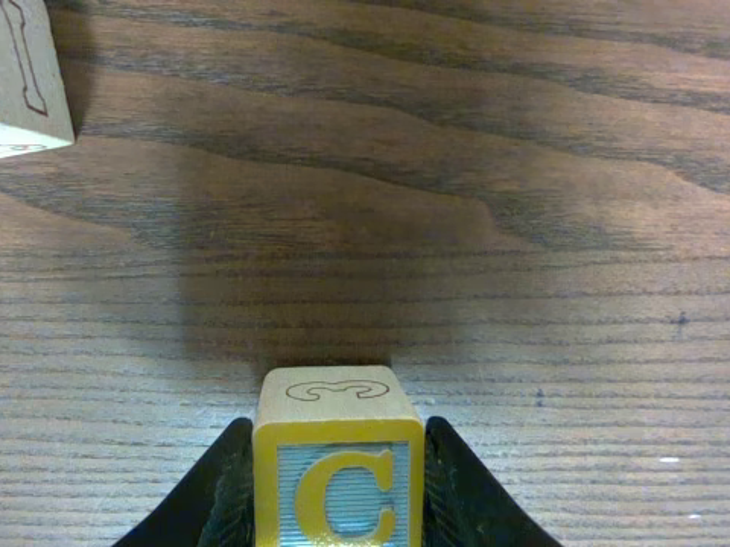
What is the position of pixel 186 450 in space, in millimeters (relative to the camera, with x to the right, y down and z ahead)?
(-43, 42, 114)

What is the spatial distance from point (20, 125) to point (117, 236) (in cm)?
3.1

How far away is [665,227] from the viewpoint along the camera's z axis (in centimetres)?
11.9

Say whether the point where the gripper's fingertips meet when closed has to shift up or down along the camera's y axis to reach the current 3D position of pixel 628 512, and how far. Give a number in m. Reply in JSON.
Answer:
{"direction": "down", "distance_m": 0.027}

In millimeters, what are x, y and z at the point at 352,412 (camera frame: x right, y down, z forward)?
(-2, 24, 86)

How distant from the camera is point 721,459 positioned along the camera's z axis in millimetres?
130

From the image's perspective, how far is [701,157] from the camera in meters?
0.12

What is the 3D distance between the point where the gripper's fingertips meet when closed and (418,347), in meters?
0.03

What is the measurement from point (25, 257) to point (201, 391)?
1.93 inches

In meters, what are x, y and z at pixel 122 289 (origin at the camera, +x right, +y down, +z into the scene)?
(-0.054, 0.004, 0.107)

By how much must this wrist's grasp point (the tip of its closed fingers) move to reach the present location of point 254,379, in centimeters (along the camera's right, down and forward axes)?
(-1.8, -0.9, 1.9)

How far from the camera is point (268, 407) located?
0.292 feet

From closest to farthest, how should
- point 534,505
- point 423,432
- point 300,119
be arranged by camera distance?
1. point 423,432
2. point 300,119
3. point 534,505

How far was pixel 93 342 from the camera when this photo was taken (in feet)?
0.35

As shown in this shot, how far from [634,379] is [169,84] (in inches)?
5.01

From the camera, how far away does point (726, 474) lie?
0.13 metres

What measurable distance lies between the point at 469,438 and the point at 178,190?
3.51 inches

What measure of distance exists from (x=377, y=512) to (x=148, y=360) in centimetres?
6.2

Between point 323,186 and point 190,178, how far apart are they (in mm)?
29

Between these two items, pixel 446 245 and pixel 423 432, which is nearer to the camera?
pixel 423 432

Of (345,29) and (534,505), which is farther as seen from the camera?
(534,505)

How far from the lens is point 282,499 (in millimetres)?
81

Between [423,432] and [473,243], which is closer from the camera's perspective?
[423,432]

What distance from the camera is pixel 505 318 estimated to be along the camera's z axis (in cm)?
11.8

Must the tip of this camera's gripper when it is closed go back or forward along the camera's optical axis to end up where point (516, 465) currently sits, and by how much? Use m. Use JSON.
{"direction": "forward", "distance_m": 0.029}

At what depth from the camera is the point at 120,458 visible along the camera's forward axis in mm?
113

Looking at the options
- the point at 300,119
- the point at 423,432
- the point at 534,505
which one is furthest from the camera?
the point at 534,505
